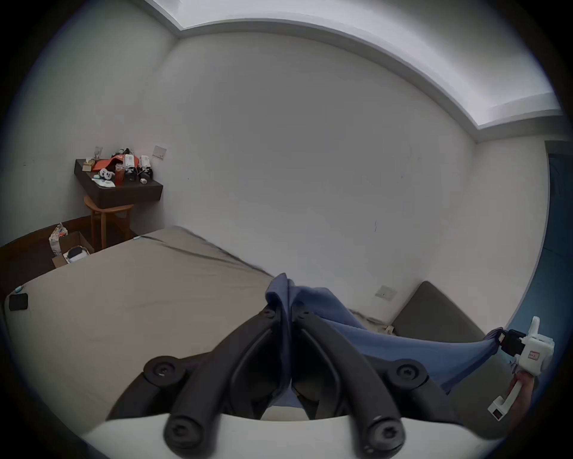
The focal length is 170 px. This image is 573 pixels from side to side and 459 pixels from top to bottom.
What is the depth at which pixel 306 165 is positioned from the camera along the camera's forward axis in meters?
1.010

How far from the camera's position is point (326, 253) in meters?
1.116

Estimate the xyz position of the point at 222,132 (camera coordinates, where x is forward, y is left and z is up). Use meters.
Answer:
(1.017, 0.451, 0.688)

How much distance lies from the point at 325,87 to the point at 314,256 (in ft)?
3.860

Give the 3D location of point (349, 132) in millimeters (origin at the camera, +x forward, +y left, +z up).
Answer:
(929, -399, 624)

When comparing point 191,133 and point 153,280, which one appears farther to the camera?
point 191,133

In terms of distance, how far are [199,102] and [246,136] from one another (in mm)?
558

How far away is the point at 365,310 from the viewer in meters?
1.180

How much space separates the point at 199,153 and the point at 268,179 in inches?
22.74

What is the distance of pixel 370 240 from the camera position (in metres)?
1.058

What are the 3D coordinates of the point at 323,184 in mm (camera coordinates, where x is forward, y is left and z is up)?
(1022, -230, 287)

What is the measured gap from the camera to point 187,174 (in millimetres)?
1113

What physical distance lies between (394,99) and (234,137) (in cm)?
118.8

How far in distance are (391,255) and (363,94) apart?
1.155 m

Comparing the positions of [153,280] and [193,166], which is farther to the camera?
[193,166]

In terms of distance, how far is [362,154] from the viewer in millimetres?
949

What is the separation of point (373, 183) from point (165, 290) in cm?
131.0

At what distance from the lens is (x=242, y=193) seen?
109.7cm

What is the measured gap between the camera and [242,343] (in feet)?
0.212

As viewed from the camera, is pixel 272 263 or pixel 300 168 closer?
pixel 300 168

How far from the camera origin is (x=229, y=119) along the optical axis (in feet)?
3.245
